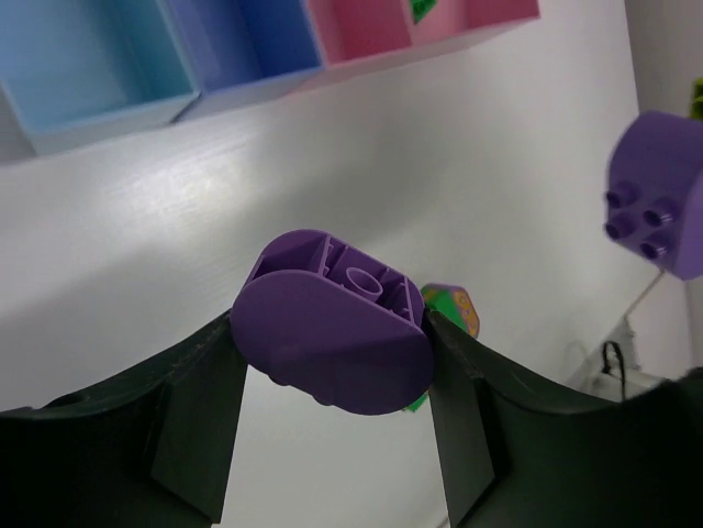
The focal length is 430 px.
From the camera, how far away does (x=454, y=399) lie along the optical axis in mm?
101

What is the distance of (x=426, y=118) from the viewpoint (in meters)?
0.383

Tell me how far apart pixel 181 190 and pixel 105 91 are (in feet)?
0.220

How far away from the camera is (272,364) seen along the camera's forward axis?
128 millimetres

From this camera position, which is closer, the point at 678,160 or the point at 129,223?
the point at 678,160

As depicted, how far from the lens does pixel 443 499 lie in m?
0.430

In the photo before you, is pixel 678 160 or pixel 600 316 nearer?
pixel 678 160

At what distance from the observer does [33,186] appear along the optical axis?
0.227m

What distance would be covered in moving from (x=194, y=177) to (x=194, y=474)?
21.7 cm

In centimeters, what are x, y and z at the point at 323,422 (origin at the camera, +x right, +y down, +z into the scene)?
(-2.6, 12.6, 34.3)

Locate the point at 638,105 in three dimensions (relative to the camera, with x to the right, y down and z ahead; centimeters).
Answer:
(44.0, -24.7, 66.2)

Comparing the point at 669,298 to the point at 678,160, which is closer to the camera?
the point at 678,160

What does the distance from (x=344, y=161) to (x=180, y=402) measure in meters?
0.274

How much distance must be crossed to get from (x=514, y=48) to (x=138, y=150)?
0.386 metres

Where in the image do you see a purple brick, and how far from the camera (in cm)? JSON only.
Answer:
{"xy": [330, 364], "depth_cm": 12.7}

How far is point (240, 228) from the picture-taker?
0.293 metres

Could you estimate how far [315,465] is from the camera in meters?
0.342

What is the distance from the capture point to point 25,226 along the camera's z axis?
0.227 meters
